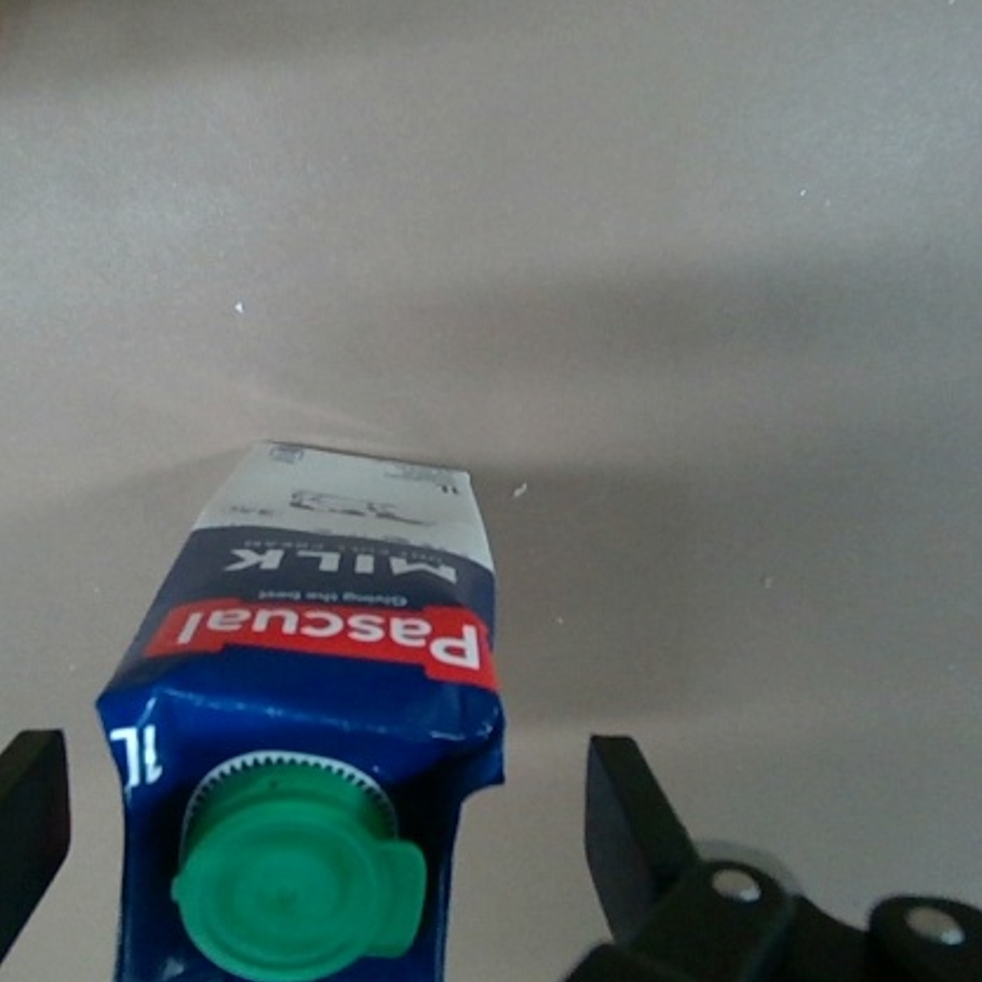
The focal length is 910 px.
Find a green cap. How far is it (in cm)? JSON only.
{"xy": [294, 884], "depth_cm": 12.8}
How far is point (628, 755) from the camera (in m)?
0.141
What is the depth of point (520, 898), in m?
0.352
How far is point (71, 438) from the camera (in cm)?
31.5
